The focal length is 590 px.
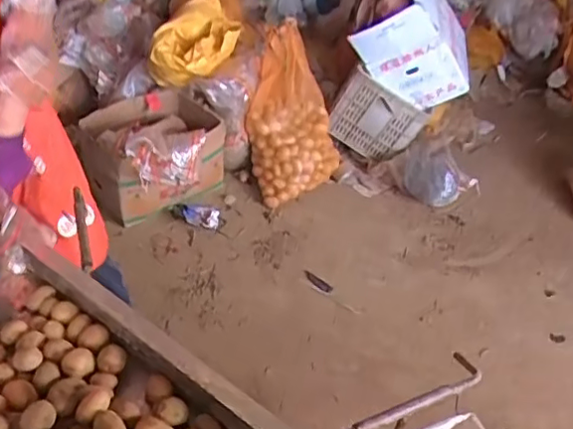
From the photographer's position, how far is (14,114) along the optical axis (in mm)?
997

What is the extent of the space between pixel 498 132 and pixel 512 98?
12.2 cm

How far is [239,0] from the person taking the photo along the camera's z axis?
2.030 m

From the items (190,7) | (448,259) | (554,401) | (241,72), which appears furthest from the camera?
(190,7)

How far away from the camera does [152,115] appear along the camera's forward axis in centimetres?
183.5

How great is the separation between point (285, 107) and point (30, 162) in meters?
0.764

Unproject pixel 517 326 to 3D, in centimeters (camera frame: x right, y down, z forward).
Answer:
(54.8, 26.5, 140.6)

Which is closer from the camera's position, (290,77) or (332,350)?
(332,350)

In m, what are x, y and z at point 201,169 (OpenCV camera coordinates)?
(-0.232, -0.124, 1.623)

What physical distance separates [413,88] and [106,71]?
1075mm

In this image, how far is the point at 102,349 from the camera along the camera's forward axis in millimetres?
690

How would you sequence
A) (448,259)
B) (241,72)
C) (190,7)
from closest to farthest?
(448,259) → (241,72) → (190,7)

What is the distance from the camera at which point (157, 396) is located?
2.110 ft

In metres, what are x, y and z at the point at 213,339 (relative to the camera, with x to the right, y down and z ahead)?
(-0.178, 0.305, 1.450)

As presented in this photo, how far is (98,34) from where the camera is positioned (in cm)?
196.3

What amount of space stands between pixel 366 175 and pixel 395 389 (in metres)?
0.556

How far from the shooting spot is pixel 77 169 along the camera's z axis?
1154mm

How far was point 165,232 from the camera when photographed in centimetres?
168.5

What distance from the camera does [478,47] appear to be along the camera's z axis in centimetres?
121.0

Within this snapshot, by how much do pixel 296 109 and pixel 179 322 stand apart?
0.644m

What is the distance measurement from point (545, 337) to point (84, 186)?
108.3 centimetres

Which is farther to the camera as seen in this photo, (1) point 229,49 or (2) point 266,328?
(1) point 229,49
